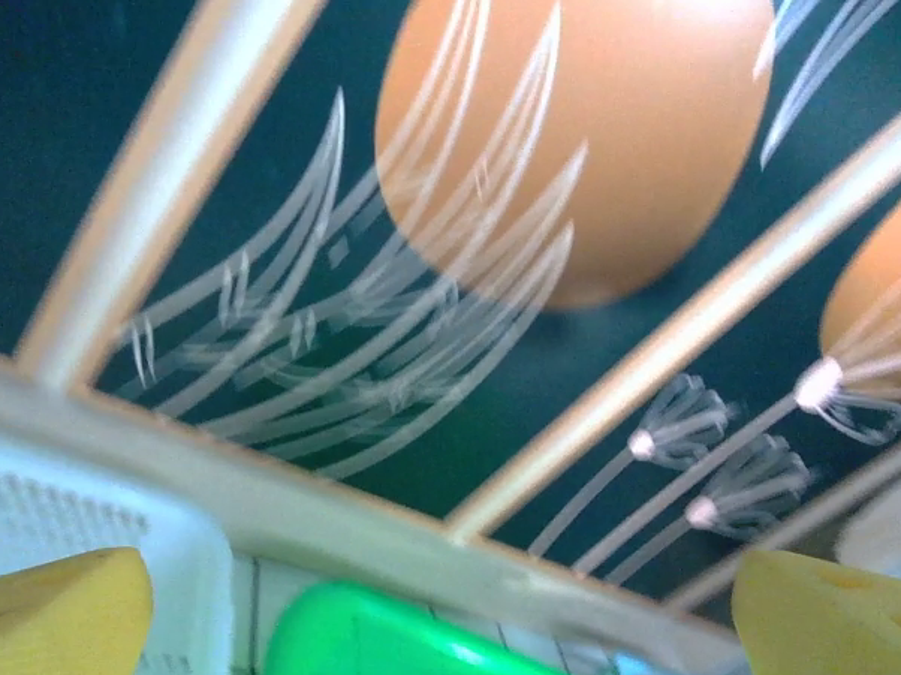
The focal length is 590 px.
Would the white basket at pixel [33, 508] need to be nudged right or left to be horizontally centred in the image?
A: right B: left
A: right
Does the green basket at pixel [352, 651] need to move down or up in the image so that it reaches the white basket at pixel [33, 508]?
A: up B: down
A: up
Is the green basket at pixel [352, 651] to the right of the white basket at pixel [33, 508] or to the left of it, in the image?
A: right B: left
A: right
